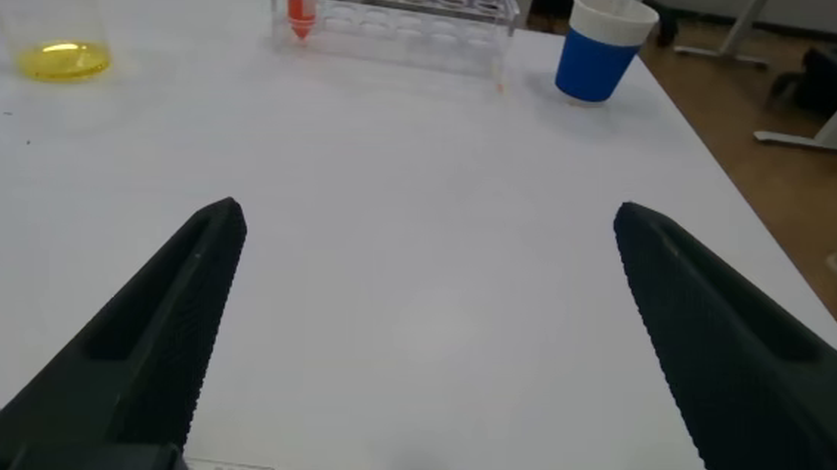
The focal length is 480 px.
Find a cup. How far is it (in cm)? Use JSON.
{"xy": [610, 25], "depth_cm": 42.6}
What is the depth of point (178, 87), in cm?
42.5
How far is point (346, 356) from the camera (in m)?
0.26
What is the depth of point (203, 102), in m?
0.41
